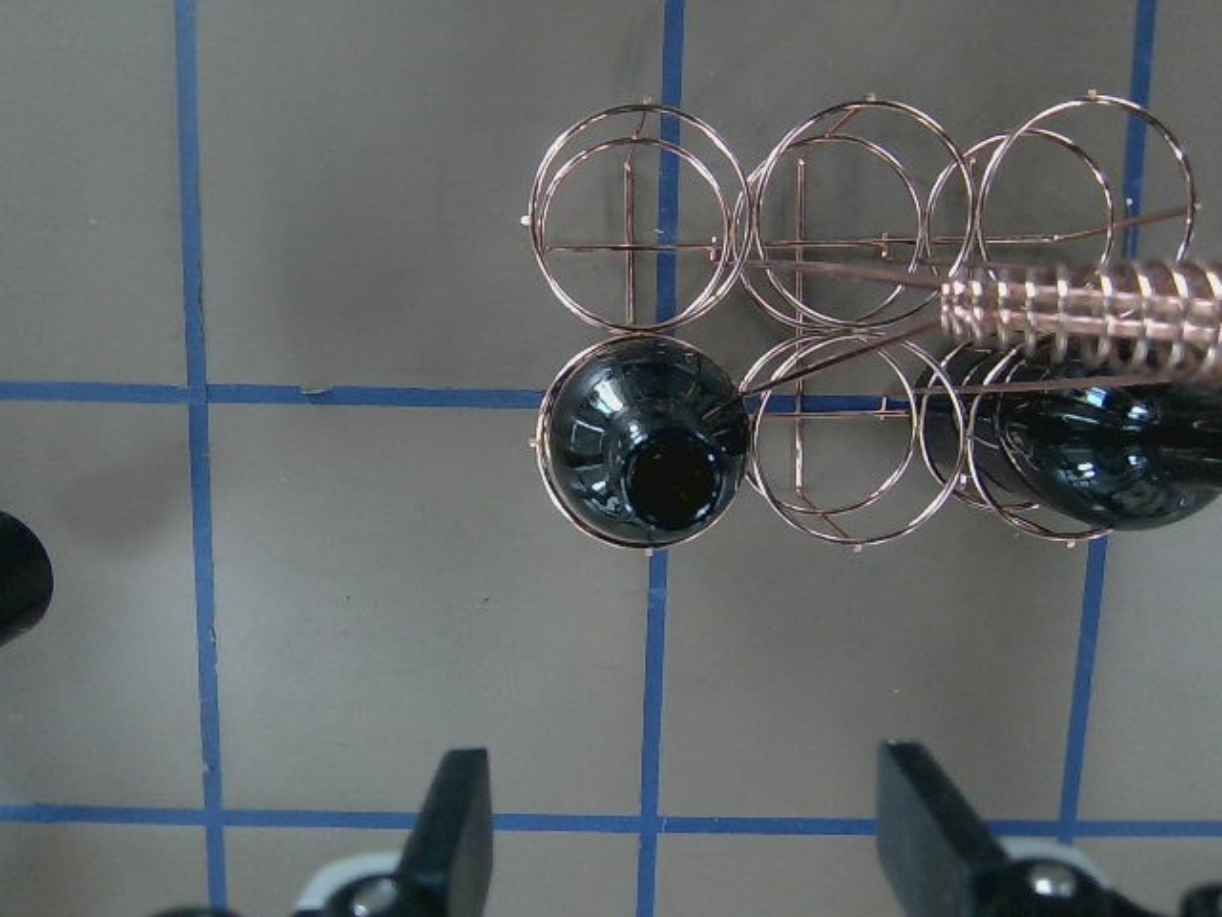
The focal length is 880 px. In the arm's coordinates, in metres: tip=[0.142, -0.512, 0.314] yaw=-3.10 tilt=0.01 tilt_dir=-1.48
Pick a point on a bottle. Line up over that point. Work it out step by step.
Bottle: at (642, 438)
Where the gripper would land: (639, 516)
Error right in the image ≈ -0.005 m
Error up in the image ≈ 0.058 m
Image right, in the arm's axes = (cos(yaw), sin(yaw)) = (cos(-3.10), sin(-3.10)) = (-0.999, -0.042)
Image up, in the arm's axes = (-sin(yaw), cos(yaw)) = (0.042, -0.999)
Move = error right × image right + error up × image up = -0.005 × (-0.999, -0.042) + 0.058 × (0.042, -0.999) = (0.007, -0.058) m
Goal = tip + move = (0.142, -0.512) + (0.007, -0.058) = (0.149, -0.570) m
Distance to move = √(0.007² + (-0.058)²) = 0.058 m
Lined up before the move (within 0.02 m)? 0.058 ≥ 0.02, so no
